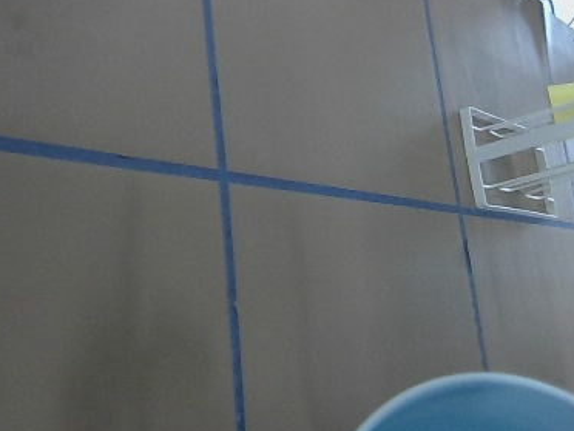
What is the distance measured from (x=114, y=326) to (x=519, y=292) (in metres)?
0.631

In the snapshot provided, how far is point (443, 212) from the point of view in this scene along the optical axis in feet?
2.759

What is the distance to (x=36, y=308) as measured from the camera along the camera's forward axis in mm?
432

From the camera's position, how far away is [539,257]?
1.021 m

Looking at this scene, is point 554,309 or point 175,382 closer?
point 175,382

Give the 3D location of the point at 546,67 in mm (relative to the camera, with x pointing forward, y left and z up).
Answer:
(1218, -439, 251)

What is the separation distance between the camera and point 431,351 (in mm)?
758

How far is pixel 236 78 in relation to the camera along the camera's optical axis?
24.12 inches

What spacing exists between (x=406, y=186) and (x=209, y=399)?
366 millimetres

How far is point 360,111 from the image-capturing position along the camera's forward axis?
29.59 inches

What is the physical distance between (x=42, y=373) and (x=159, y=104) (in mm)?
216

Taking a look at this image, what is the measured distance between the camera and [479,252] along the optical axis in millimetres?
887

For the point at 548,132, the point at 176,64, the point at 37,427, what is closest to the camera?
the point at 37,427

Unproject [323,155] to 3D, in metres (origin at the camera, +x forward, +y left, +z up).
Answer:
(0.686, -0.035, 0.058)

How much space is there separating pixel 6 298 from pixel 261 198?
244 millimetres

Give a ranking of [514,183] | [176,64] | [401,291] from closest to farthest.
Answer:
[176,64]
[401,291]
[514,183]

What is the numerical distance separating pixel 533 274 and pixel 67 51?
0.729m

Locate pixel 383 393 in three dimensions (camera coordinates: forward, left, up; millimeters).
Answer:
(681, -89, -164)

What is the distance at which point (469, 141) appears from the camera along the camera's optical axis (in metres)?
0.919

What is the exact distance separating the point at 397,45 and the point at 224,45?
0.302m

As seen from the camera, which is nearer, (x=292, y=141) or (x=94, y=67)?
(x=94, y=67)

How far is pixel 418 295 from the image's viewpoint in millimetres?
762

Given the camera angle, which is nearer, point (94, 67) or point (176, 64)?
point (94, 67)
